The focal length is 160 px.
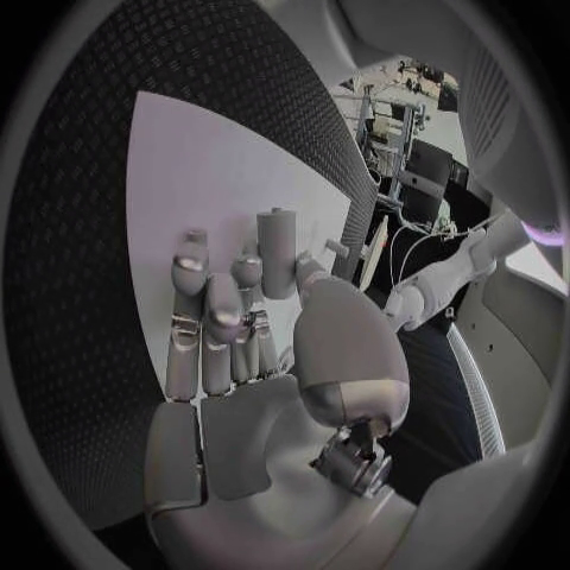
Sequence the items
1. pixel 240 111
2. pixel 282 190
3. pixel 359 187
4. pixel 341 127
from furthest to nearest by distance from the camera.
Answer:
pixel 359 187 → pixel 341 127 → pixel 282 190 → pixel 240 111

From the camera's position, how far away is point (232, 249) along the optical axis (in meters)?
0.136

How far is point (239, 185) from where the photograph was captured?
4.61 inches

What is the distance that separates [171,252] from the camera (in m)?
0.096

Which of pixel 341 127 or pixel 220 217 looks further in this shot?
pixel 341 127

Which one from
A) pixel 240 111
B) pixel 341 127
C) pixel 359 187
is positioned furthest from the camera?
pixel 359 187

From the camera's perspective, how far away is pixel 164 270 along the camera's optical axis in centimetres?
9.5

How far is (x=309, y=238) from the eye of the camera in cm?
23.1

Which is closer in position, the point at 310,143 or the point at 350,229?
the point at 310,143

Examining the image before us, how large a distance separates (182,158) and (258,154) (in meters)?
0.064

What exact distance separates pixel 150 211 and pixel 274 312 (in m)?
0.190

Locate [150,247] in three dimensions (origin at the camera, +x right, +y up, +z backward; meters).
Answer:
(-0.085, 0.020, -0.082)

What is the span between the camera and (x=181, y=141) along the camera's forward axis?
0.235 ft

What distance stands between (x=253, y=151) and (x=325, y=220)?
0.172 metres

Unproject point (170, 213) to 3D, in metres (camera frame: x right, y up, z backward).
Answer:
(-0.072, 0.038, -0.085)

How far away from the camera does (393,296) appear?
35.4cm

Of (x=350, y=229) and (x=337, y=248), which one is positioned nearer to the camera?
(x=337, y=248)

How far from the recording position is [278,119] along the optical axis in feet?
0.388

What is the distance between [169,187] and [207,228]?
0.126 ft

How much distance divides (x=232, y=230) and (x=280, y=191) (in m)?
0.063

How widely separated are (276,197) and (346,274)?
475mm

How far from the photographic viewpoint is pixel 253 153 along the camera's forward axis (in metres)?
0.114

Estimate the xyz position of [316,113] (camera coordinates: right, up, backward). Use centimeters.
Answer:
(4.3, 16.6, -14.8)
